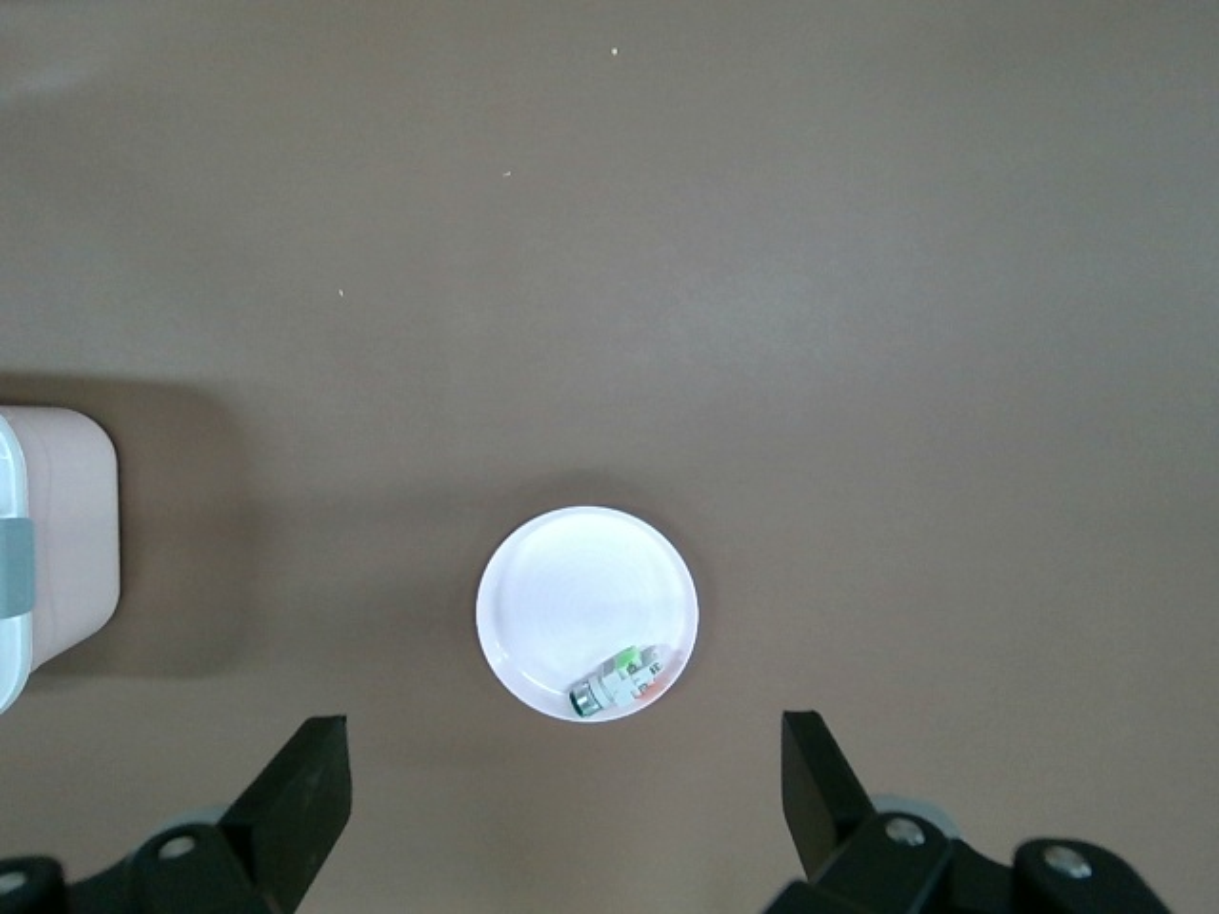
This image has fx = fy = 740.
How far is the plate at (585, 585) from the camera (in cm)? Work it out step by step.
Real size ≈ 18.5 cm
Opposite edges: (477, 614), (698, 614)
Apparent size = 698 - 477 = 221 px
Depth = focal length × real size / apparent size = 740 × 18.5 / 221 = 61.9 cm
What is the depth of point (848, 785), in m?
0.117
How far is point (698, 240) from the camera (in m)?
0.601
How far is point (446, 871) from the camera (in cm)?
65.4
